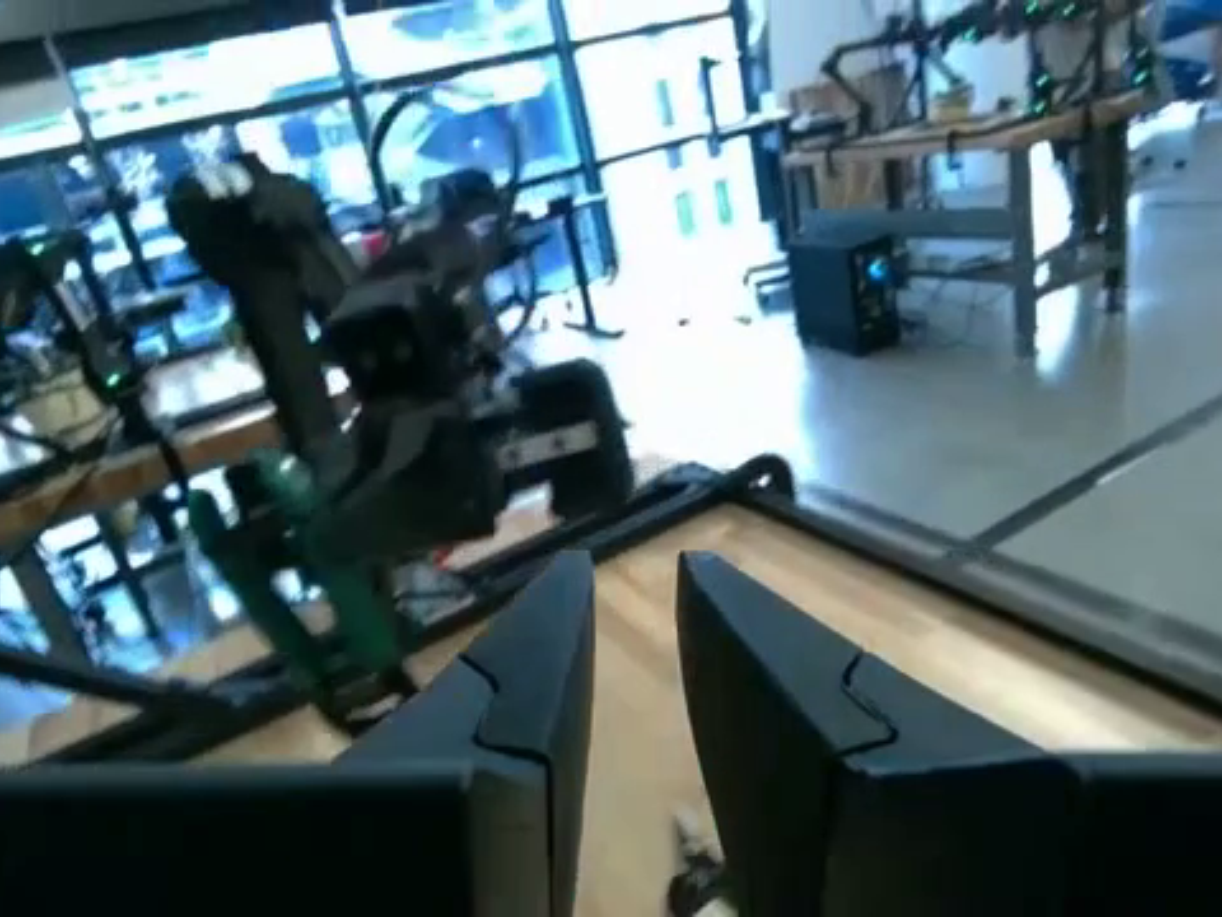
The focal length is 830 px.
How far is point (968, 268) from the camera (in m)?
3.414
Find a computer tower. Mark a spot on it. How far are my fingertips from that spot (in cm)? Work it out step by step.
Where the fingertips would meet: pixel (651, 592), depth ~ 10.9 cm
Computer tower: pixel (843, 284), depth ~ 349.5 cm
Ahead = object depth - fingertip depth = 349.5 - 10.9 = 338.6 cm
Right of the fingertips ~ 114.2 cm
Down from the fingertips ~ -72.1 cm
Straight-line distance = sqrt(ahead**2 + right**2 + down**2) = sqrt(338.6**2 + 114.2**2 + (-72.1)**2) = 364.5 cm
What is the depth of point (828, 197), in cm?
382.2
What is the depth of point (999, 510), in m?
2.243
